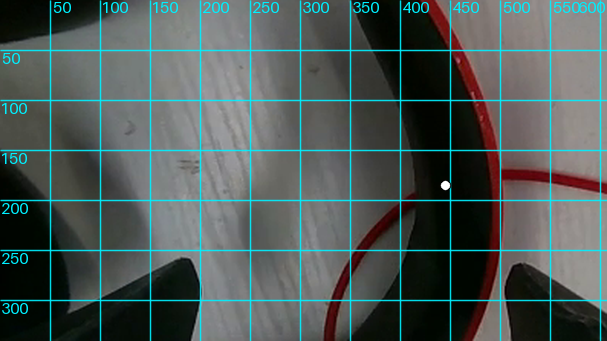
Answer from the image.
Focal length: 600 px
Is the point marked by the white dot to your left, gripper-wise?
no
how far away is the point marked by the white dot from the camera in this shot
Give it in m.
0.15m
